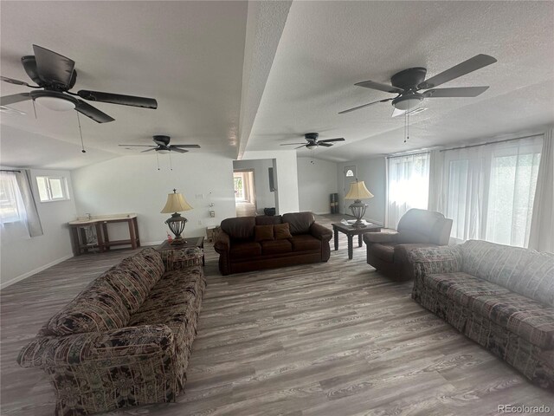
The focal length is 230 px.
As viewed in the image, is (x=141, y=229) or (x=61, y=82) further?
(x=141, y=229)

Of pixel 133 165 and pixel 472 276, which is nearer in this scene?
pixel 472 276

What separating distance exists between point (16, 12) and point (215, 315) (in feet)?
9.19

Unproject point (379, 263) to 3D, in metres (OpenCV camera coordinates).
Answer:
(1.59, 0.85, 3.52)

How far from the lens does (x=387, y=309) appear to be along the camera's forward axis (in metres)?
2.64

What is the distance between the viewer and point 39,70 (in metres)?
1.40

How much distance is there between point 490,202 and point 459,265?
7.46 feet

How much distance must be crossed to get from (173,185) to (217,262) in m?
2.67

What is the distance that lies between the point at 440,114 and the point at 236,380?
158 inches

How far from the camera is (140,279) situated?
2361 millimetres

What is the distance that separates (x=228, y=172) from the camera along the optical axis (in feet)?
20.2

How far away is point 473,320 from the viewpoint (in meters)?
2.05

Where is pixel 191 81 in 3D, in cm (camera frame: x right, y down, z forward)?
(-71, -105, 188)

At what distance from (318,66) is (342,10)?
0.54m

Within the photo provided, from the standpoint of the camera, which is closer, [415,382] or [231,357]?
[415,382]

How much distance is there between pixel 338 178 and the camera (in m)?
9.47

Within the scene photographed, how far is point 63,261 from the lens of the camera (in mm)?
5094

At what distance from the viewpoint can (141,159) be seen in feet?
18.9

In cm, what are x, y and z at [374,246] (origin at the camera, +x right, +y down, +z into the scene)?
(156, 62, 364)

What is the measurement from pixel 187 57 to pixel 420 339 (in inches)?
120

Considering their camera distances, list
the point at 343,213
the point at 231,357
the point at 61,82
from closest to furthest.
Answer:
the point at 61,82 → the point at 231,357 → the point at 343,213

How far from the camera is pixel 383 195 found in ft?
22.7

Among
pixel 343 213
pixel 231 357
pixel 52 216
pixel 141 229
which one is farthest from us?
pixel 343 213
